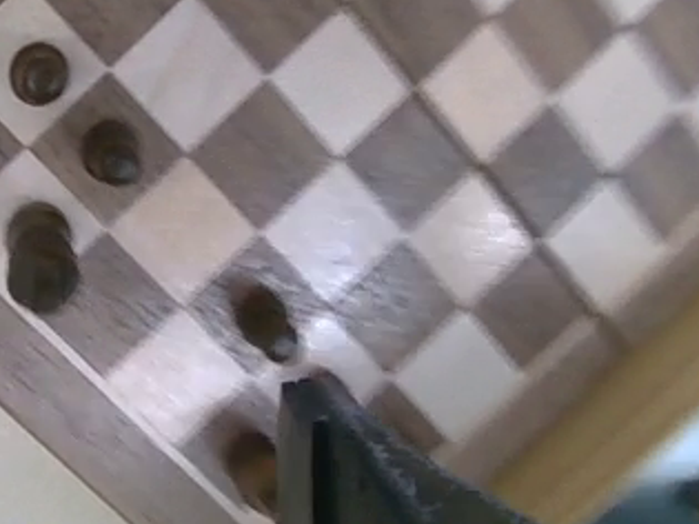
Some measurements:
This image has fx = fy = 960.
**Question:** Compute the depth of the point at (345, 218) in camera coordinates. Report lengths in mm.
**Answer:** 273 mm

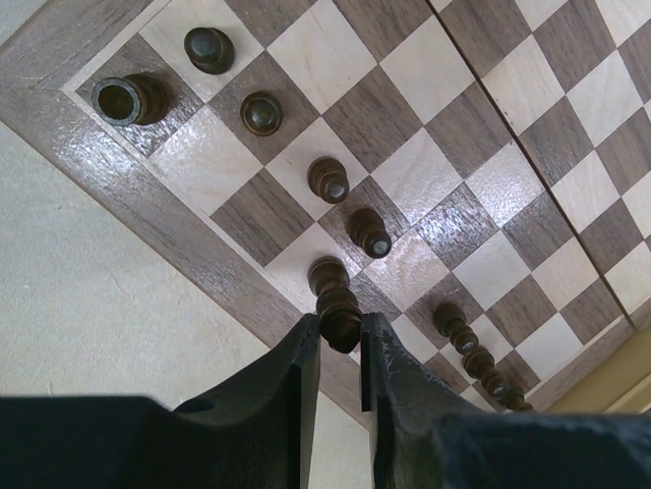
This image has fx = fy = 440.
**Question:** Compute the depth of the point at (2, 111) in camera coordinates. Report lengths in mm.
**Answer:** 159 mm

